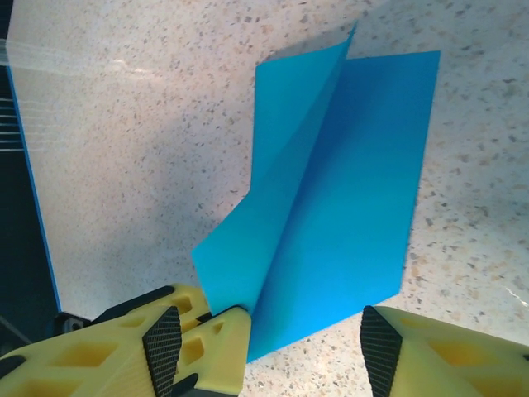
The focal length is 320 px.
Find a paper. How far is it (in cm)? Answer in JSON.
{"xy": [309, 250], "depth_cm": 16.4}
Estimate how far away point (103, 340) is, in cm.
7.0
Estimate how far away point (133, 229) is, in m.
0.32
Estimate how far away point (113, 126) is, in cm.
32.3
